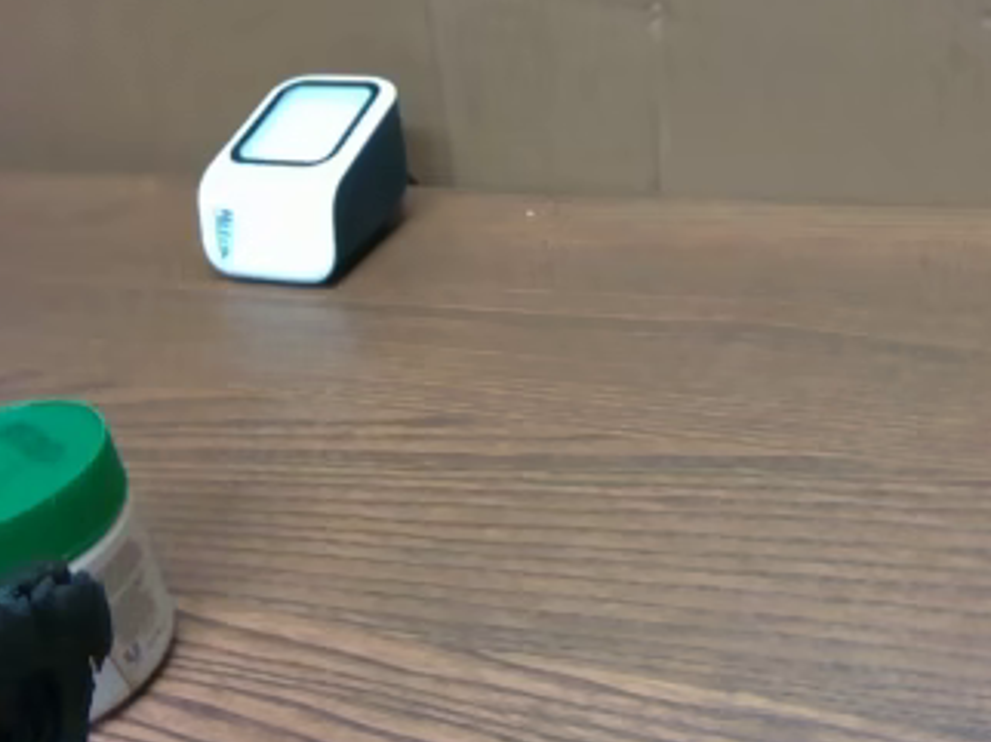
Question: Which fits the blank to make this false, farther from or closer to: 'the white box-shaped barcode scanner is ___ the camera than the green-lidded jar'?
Answer: closer to

Question: Is the white box-shaped barcode scanner less or more of a hazard to an arm working on the right side of the view than to one on the left?
Answer: less

Question: Of the statements the green-lidded jar is nearer or the white box-shaped barcode scanner is nearer, regarding closeness to the lens, which one is an error?
Answer: the white box-shaped barcode scanner is nearer

